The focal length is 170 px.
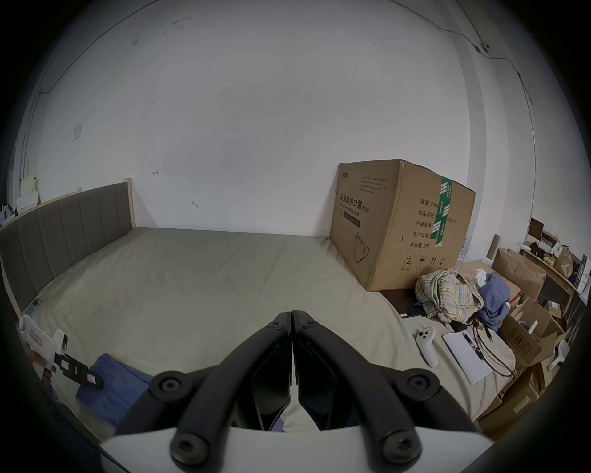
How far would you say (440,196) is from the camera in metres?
0.54

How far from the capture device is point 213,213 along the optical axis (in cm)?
110.5

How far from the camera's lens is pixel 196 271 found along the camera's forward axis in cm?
64.4

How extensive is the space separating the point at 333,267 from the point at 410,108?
134.1cm

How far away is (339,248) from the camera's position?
3.315 feet

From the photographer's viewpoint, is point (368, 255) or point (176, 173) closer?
point (368, 255)

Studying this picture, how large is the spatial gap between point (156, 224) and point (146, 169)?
424 millimetres

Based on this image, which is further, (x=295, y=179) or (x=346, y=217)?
(x=295, y=179)

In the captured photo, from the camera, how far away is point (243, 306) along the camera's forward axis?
0.51 meters

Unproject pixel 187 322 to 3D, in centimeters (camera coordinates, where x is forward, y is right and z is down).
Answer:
(40.0, -30.3, 24.0)

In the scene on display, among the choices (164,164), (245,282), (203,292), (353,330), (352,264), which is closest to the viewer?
(353,330)

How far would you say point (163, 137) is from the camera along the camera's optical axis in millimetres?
864

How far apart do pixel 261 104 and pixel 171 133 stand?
25.06 inches

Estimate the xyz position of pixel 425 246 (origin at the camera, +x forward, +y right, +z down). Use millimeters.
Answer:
(611, 547, 39)

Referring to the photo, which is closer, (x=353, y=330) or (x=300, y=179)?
(x=353, y=330)

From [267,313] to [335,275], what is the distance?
0.37 metres

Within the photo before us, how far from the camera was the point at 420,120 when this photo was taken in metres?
0.97

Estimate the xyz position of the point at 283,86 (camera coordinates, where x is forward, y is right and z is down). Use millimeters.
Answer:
(851, -77, -952)

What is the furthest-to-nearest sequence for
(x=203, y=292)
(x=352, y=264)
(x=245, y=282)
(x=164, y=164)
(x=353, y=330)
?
(x=164, y=164)
(x=352, y=264)
(x=245, y=282)
(x=203, y=292)
(x=353, y=330)

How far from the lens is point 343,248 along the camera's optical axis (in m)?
0.97

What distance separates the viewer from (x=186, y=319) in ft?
1.34

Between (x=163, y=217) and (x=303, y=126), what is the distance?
1.17 m

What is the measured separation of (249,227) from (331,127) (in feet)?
2.81
